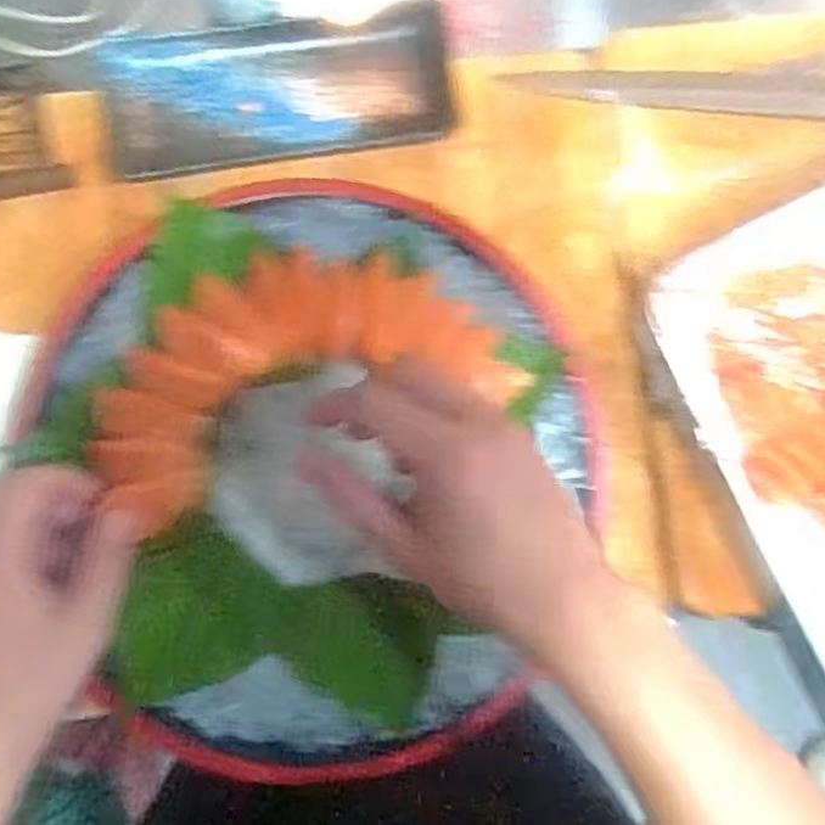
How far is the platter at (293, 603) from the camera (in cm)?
42.7
